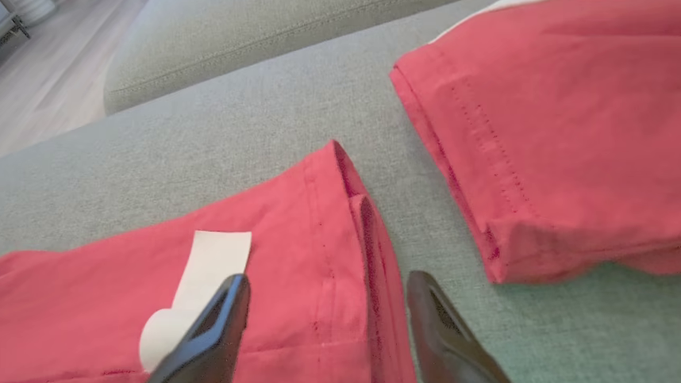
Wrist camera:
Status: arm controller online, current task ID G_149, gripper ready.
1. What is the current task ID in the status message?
G_149
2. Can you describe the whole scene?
Two pieces of red cloth with stitched edges lie on a grey-green upholstered surface that looks like a sofa. The dark fingers of a gripper come in from the bottom of the view, and a pale strip lies on the cloth to the left. A bit of light wood-look floor shows in the top left corner.
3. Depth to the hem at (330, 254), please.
134 mm
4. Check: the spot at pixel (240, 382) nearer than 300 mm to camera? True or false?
True
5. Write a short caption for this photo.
A gripper reaches toward red fabric lying on a grey-green couch.
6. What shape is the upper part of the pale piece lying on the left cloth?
It is a flat strip with straight edges, roughly four-sided.
